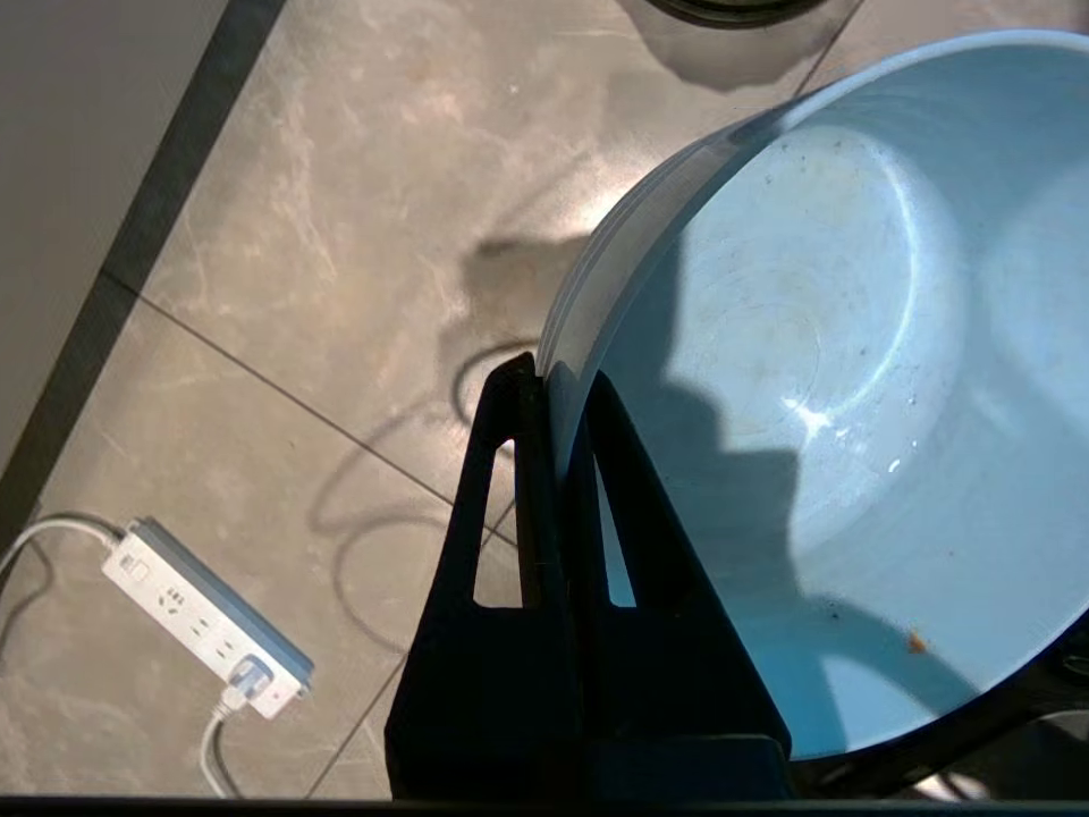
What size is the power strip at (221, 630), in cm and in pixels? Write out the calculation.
Physical size ≈ 22.2 cm
Opposite edges: (122, 540), (296, 697)
Size in the image = √((296 − 122)² + (697 − 540)²) = 234 px
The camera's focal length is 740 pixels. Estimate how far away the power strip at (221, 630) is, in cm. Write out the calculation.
Depth = focal length × physical size ÷ size in the image = 740 × 22.2 ÷ 234 = 70.2 cm
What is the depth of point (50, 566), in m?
0.741
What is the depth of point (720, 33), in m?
0.545
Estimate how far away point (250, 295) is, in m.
0.645
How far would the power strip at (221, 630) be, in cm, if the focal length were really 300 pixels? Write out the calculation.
Depth = focal length × physical size ÷ size in the image = 300 × 22.2 ÷ 234 = 28.5 cm
